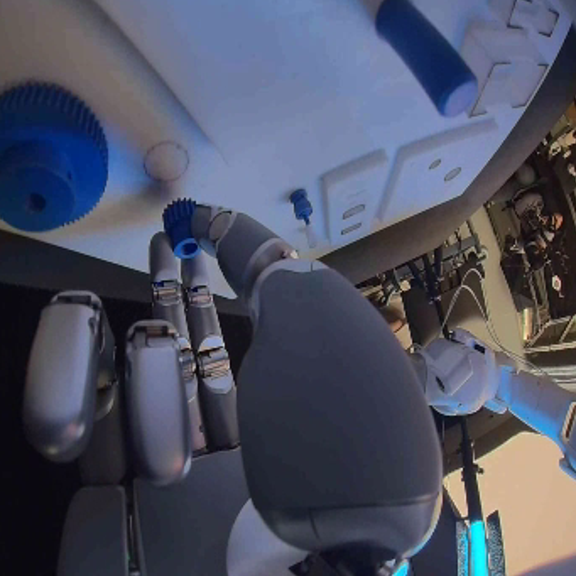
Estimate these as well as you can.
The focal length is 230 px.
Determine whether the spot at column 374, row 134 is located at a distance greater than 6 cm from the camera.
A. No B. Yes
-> B
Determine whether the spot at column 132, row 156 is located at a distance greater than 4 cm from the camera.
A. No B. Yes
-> B
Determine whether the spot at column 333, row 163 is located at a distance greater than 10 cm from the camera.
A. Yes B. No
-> A
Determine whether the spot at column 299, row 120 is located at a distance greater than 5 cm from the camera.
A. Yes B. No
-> A
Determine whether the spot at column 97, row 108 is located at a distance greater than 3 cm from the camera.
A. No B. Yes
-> B
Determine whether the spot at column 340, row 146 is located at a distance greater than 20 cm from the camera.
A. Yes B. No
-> B
